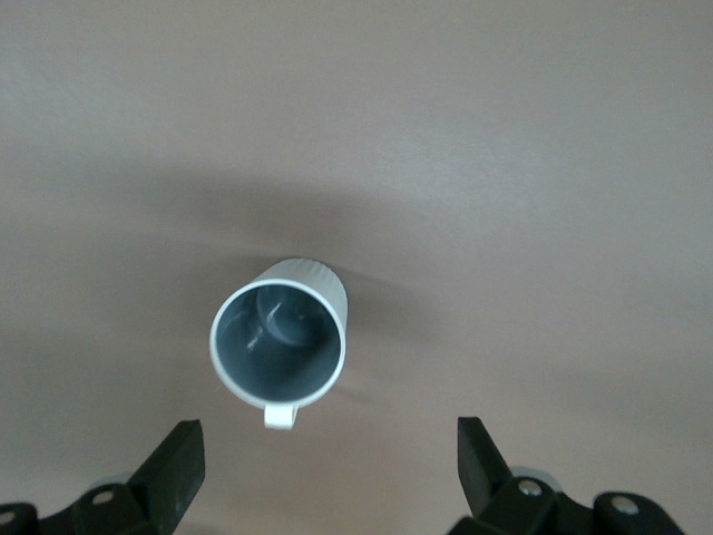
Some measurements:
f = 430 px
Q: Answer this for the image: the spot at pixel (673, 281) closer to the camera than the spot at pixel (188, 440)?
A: No.
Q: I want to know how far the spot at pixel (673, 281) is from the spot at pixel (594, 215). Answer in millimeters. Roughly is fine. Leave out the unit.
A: 82
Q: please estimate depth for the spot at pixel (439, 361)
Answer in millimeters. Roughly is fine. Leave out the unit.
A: 345
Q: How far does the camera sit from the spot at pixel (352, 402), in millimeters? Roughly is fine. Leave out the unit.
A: 354
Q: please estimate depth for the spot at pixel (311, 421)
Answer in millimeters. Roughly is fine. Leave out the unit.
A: 359
